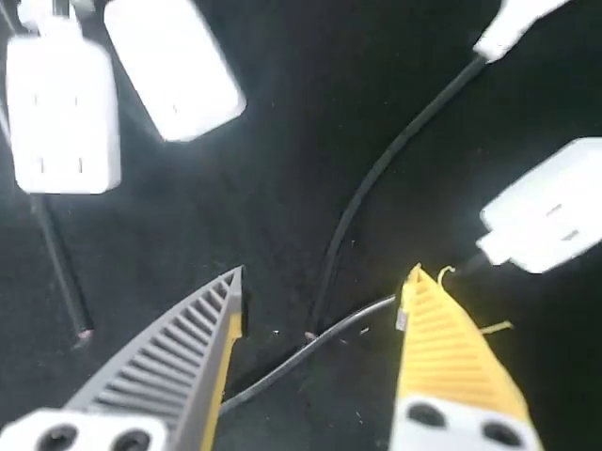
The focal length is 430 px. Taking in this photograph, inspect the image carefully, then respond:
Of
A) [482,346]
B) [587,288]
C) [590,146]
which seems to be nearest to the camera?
[482,346]

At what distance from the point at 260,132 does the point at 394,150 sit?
5.2cm

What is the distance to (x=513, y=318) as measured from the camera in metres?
0.177

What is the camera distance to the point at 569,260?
0.562 feet

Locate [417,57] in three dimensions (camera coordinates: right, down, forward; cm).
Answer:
(4.7, -6.0, 15.8)

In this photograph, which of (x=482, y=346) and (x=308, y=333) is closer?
(x=482, y=346)

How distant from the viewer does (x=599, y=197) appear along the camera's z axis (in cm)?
14.3

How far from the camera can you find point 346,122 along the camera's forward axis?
0.537 ft

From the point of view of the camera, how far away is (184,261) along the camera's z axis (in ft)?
0.581

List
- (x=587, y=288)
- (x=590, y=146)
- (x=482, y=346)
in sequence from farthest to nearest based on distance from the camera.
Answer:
(x=587, y=288), (x=590, y=146), (x=482, y=346)

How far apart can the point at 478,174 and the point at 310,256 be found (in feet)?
0.238

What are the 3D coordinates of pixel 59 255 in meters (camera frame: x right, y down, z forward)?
(-0.095, 0.015, 0.178)

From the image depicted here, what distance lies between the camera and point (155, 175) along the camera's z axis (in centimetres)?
17.0

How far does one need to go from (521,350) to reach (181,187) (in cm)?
15.6

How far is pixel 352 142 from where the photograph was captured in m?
0.165

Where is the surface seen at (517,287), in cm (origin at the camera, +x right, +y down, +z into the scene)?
(9.2, 2.8, 17.4)

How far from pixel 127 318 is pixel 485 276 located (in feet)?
0.492

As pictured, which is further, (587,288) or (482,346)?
(587,288)

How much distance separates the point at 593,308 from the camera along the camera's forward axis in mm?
174

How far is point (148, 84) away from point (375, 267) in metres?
0.109

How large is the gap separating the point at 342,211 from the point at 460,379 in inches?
3.73

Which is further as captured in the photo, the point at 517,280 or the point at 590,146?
the point at 517,280

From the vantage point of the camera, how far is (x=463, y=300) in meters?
0.176
